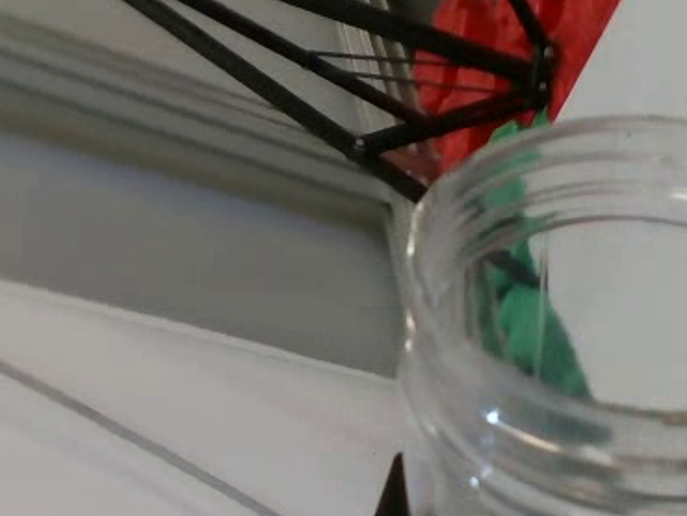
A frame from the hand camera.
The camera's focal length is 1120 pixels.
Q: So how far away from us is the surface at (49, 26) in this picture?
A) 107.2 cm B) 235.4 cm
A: A
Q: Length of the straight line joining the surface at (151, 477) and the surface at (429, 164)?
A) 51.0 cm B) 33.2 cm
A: A
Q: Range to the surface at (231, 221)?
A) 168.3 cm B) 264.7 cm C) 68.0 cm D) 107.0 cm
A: D
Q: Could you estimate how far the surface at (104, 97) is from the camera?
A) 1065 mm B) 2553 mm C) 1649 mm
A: A
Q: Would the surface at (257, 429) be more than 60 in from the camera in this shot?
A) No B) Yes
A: A
